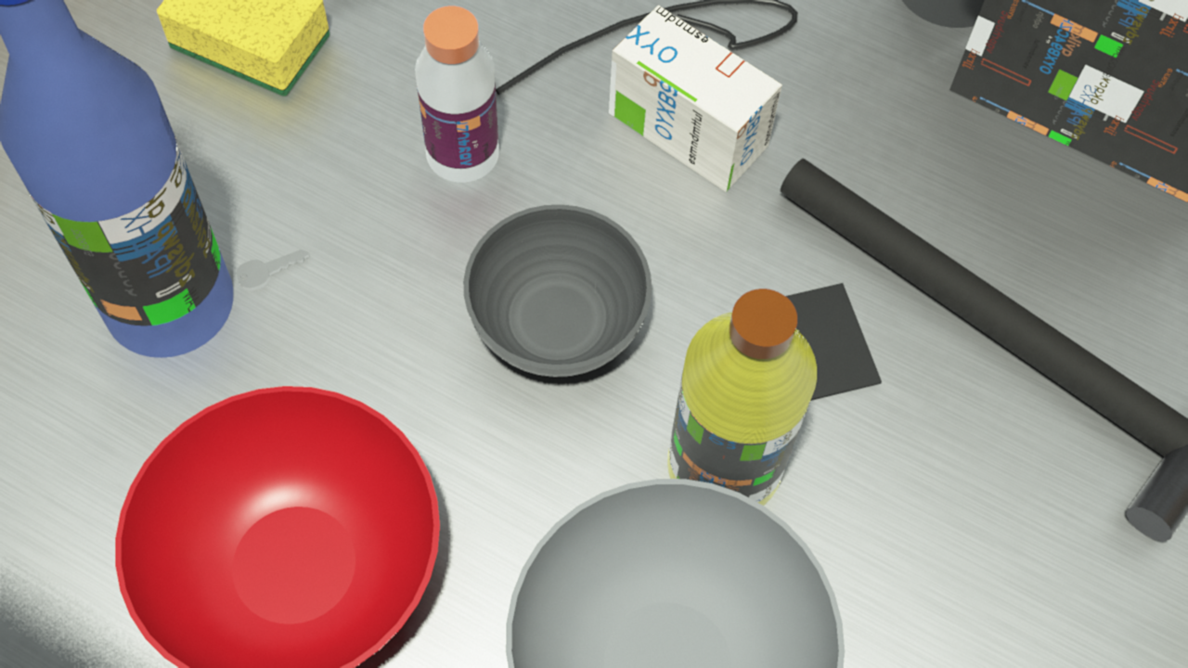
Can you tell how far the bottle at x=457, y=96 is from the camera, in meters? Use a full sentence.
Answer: Looking through the camera, the bottle at x=457, y=96 is about 0.842 m away.
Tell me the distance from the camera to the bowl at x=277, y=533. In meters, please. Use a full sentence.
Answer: By my estimate, the bowl at x=277, y=533 is 0.808 m from the camera.
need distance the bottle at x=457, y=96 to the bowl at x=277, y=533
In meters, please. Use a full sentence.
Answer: Between the bottle at x=457, y=96 and the bowl at x=277, y=533, the distance is 0.262 m.
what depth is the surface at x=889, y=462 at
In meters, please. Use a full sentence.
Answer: Seen from the camera, the surface at x=889, y=462 lies at a depth of 0.841 m.
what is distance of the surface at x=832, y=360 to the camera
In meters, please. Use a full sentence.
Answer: In this image, the depth of the surface at x=832, y=360 is roughly 0.866 m.
